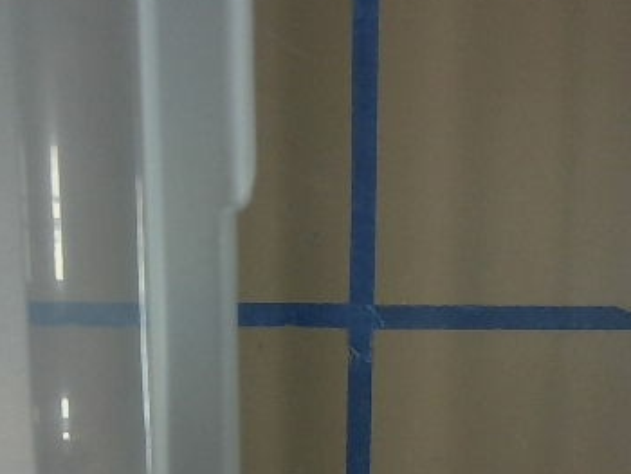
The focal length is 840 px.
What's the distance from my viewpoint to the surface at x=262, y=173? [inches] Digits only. 12.8
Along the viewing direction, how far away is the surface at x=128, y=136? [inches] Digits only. 12.7
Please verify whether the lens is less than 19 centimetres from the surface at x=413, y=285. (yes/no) No
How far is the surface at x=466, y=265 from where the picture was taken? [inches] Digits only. 13.0
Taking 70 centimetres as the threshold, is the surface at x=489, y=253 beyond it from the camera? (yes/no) No
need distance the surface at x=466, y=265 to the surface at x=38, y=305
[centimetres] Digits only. 16.9
